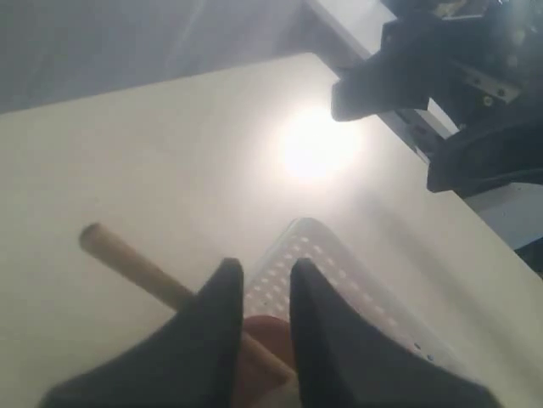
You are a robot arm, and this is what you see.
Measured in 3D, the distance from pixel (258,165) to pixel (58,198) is 20.2 cm.
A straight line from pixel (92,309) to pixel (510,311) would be 55.6 cm long.
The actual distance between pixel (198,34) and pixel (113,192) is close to 66.1 cm.
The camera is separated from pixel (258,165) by 41.9 cm.
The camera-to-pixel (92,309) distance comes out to 22.5 cm.
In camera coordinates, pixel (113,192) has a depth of 28.5 cm.
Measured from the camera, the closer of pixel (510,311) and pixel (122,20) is pixel (510,311).
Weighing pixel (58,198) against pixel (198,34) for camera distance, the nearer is pixel (58,198).
